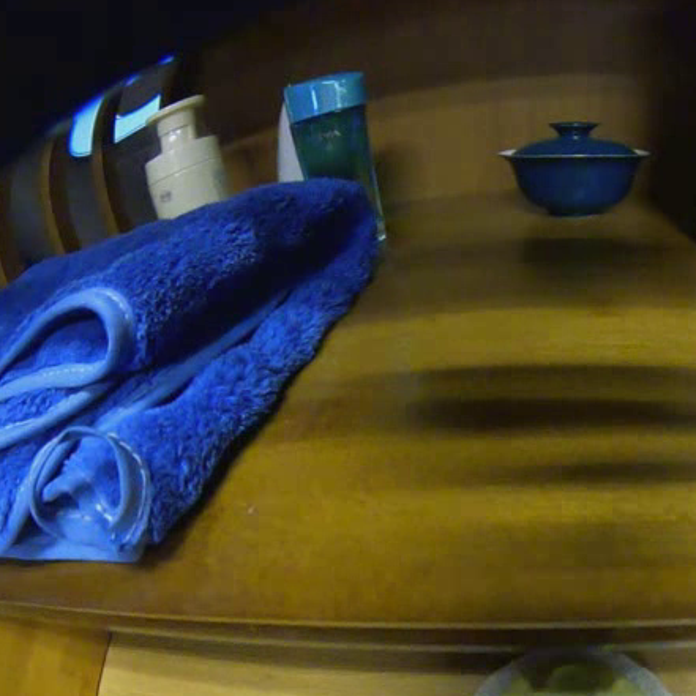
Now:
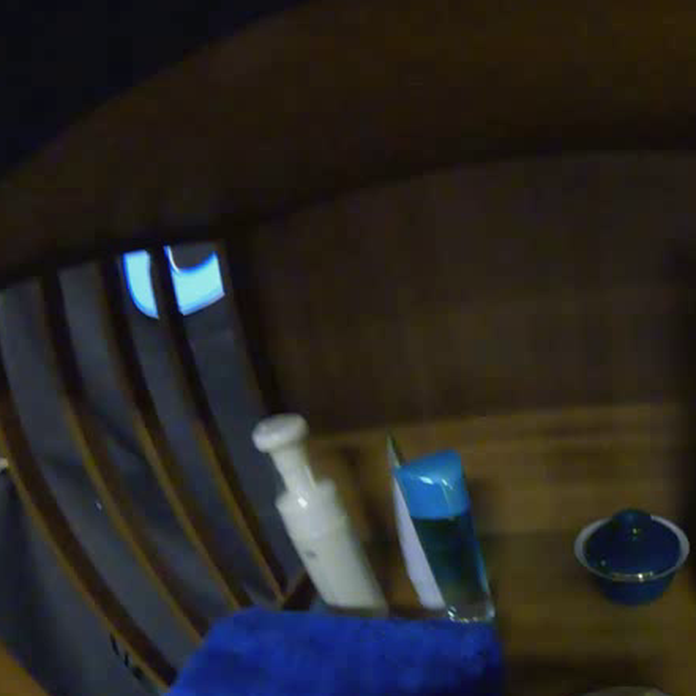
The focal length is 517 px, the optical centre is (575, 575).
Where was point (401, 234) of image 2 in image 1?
out of view
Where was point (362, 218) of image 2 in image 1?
out of view
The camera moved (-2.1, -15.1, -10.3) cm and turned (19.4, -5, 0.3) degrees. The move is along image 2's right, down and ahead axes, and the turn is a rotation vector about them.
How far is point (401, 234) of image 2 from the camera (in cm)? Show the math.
Same point in image 1: out of view, so can't triangulate
Estimated depth: about 26.5 cm
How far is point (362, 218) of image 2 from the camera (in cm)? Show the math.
Same point in image 1: out of view, so can't triangulate
Estimated depth: about 25.2 cm
